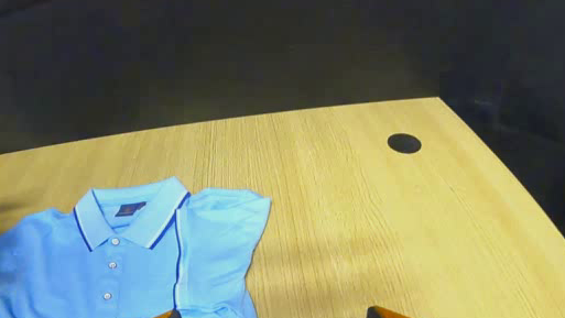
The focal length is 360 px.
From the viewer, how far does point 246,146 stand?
52.8 cm

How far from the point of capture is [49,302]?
0.295 metres

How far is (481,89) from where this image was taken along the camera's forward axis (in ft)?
2.003

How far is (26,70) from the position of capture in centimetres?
45.2

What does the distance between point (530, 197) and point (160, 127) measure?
1.962ft

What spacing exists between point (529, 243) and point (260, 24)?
0.480m

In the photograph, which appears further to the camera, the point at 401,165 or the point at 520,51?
the point at 520,51

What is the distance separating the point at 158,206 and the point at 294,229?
0.167 meters

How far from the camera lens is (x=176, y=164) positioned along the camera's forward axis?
1.654ft

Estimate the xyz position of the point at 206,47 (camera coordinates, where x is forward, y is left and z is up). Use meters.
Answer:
(0.489, 0.110, 0.186)

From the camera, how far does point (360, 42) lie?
0.516 m

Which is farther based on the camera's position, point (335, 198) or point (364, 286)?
point (335, 198)

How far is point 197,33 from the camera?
468 millimetres

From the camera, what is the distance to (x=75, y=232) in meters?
0.382

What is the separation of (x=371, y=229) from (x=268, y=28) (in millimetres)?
339

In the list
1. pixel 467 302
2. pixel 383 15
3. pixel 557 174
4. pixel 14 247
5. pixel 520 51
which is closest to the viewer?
pixel 467 302

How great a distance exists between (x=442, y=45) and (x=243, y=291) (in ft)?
1.707

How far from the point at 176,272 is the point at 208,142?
270 mm

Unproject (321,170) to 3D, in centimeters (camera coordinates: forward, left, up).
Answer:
(47.3, -5.2, -1.7)

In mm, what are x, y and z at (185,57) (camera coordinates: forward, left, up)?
(496, 143, 173)

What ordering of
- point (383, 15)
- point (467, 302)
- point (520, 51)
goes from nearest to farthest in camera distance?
point (467, 302), point (383, 15), point (520, 51)

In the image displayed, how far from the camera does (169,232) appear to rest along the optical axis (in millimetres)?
384

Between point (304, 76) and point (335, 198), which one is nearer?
point (335, 198)
